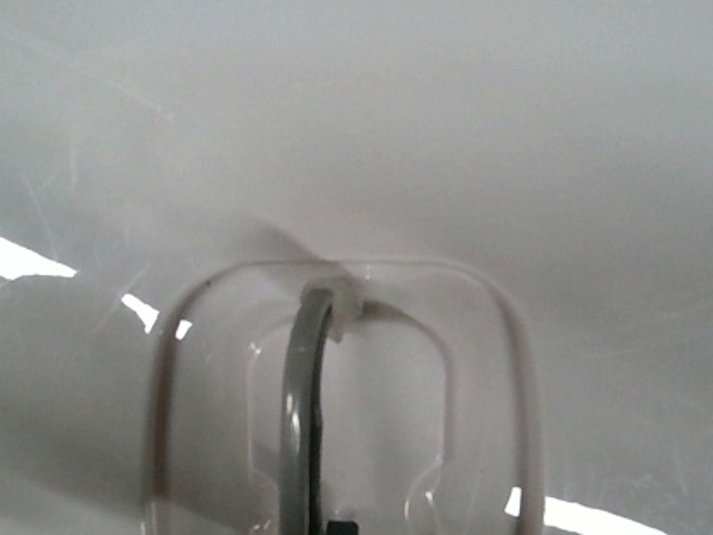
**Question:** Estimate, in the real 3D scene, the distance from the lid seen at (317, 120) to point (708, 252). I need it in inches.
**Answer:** Approximately 4.0 inches.

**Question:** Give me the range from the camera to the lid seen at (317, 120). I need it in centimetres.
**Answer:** Close to 15.4 centimetres.

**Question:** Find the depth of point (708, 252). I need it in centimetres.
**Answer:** About 16.6 centimetres.

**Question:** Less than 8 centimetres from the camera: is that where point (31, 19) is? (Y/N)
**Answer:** N

